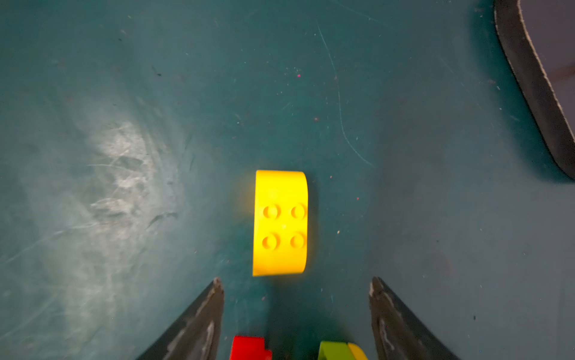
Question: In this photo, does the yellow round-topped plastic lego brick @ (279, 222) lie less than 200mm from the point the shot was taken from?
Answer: yes

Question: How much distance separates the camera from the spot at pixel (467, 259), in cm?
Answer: about 17.2cm

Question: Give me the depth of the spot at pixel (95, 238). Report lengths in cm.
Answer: about 11.8cm

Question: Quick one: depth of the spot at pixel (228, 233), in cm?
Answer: about 13.3cm

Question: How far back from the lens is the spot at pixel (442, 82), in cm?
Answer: about 17.8cm

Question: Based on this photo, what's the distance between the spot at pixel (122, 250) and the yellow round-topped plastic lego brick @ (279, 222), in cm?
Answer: about 9.6cm

